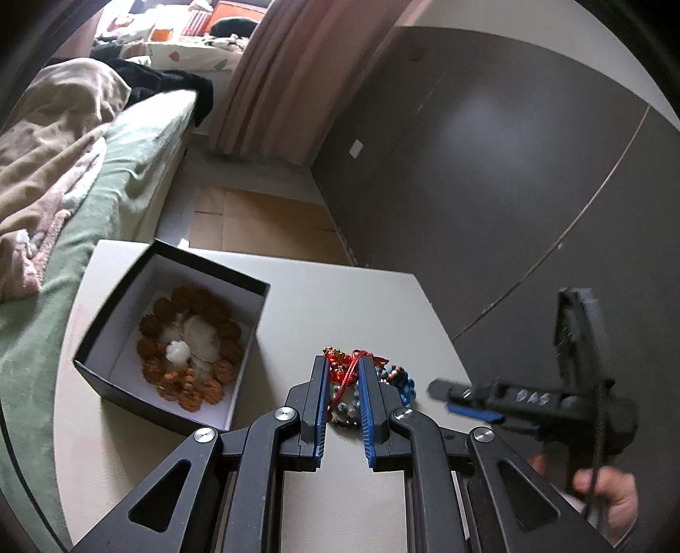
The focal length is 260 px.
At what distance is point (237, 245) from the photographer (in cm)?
91.0

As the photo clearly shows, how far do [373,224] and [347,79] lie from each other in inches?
36.23

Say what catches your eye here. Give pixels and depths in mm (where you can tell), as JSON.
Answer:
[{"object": "open black box", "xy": [170, 340], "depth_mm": 163}, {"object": "red cord bracelet", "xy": [347, 369]}, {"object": "bed", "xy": [106, 179]}]

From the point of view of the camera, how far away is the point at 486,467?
2.03 inches

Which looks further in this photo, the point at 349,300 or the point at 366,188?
the point at 366,188

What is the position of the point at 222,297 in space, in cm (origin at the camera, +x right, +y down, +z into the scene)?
(-9.6, 0.1, 19.5)

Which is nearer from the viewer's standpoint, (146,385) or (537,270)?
(146,385)

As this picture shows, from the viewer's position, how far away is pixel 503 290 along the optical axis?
58.6 centimetres

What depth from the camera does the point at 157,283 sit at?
17.8 cm

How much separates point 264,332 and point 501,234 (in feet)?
2.118

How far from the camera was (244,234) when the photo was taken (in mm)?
960

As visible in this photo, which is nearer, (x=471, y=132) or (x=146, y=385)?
(x=146, y=385)

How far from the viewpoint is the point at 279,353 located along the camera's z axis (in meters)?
0.223

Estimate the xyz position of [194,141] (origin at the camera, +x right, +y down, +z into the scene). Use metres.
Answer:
(-0.863, -0.904, 1.153)

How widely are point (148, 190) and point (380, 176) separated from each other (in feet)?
2.893

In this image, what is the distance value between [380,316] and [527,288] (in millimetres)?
464

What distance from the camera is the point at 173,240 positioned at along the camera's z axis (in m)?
0.775

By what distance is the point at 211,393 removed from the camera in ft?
0.516
